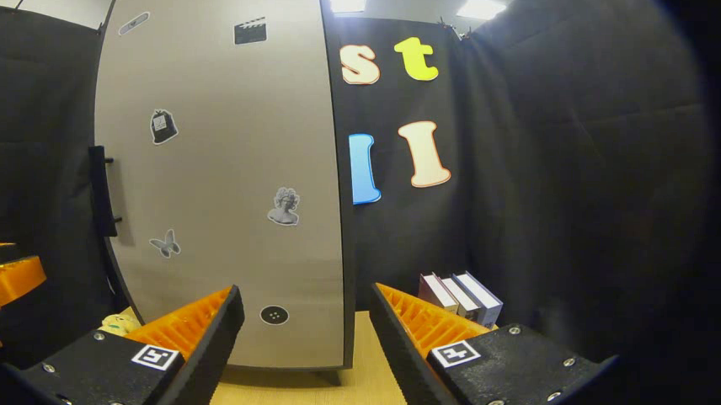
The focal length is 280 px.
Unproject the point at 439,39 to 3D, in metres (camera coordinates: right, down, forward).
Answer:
(0.500, -0.987, 1.211)

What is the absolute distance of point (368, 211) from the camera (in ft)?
3.424

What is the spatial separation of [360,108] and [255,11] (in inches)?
34.44

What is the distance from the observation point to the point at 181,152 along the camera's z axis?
0.944ft

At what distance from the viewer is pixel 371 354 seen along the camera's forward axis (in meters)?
0.607

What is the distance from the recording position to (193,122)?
0.281 metres

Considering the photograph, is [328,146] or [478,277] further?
[478,277]

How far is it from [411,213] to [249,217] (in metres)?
0.844

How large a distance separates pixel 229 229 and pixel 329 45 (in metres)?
0.307

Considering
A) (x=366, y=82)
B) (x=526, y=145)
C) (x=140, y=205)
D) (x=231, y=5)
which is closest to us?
(x=231, y=5)

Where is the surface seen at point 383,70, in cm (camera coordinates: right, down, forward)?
(13.9, -70.2, 114.6)

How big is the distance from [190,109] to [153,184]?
5.18 inches

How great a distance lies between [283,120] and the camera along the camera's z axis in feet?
0.999

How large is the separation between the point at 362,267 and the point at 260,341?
659mm

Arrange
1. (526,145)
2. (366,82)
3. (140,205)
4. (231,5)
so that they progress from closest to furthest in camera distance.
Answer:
1. (231,5)
2. (140,205)
3. (526,145)
4. (366,82)

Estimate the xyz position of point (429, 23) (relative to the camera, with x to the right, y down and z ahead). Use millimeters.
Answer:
(478, -1134, 1216)

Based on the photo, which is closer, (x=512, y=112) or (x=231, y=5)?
(x=231, y=5)

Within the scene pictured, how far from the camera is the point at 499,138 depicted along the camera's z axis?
1022 mm

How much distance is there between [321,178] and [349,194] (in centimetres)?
4.3

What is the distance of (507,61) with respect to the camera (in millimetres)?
917

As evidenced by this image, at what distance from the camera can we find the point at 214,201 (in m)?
0.313

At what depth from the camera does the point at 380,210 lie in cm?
106.2

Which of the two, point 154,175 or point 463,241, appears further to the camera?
point 463,241
